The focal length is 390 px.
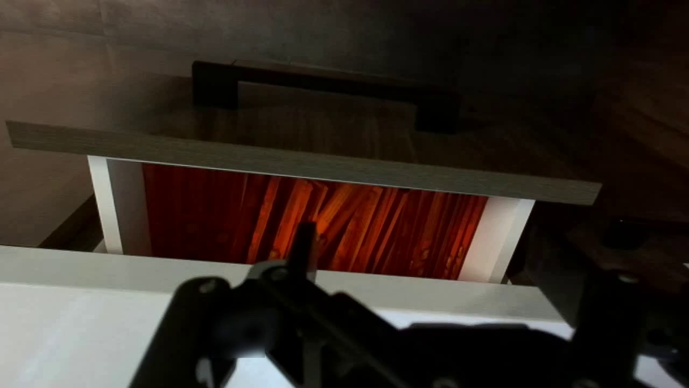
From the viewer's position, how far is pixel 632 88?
35.69 inches

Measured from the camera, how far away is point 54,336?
0.287m

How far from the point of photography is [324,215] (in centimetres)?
38.4

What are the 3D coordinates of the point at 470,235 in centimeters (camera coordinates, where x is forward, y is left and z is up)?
(39.5, -12.3, -3.9)

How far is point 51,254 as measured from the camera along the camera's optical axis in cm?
29.5

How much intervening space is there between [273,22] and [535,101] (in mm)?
825

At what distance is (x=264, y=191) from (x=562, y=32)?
1112 millimetres

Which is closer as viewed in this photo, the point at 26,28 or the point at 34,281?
the point at 34,281

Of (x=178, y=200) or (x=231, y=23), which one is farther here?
(x=231, y=23)

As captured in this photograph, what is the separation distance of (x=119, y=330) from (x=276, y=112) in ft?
0.669

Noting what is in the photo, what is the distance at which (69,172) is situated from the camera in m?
0.413

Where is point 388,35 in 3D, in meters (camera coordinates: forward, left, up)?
(1.113, -0.117, 0.452)

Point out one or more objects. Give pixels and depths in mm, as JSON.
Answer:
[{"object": "dark bar handle", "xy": [329, 85], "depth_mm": 323}]

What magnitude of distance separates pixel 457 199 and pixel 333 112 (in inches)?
5.63

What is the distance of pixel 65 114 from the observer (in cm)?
27.7

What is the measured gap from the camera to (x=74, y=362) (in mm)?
300

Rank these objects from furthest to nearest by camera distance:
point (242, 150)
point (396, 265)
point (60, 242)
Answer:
point (396, 265) > point (60, 242) > point (242, 150)

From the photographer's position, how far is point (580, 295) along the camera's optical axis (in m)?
0.125
